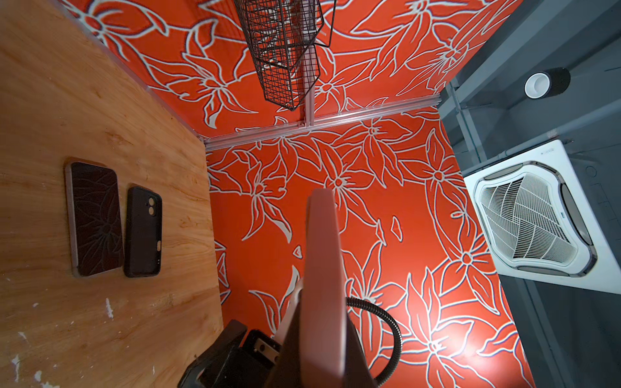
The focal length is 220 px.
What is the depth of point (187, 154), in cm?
62.9
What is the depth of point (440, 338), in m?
0.72
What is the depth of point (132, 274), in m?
0.35
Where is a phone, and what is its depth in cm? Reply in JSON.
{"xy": [93, 209], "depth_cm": 31.0}
